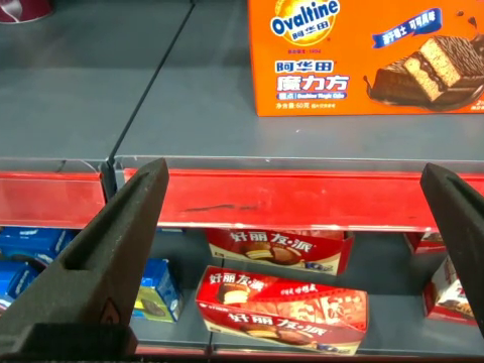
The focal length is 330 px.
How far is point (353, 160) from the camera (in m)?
0.217
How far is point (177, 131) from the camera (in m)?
0.242
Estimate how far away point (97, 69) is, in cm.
30.6
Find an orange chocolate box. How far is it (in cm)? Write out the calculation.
Position in the image: (308, 316)
Edges: (196, 297), (366, 326)
Span in pixels = √((366 - 196)² + (326 - 297)²) = 172 px
Actual span ≈ 24.5 cm
Depth = focal length × actual span / span in pixels = 330 × 24.5 / 172 = 47.0 cm
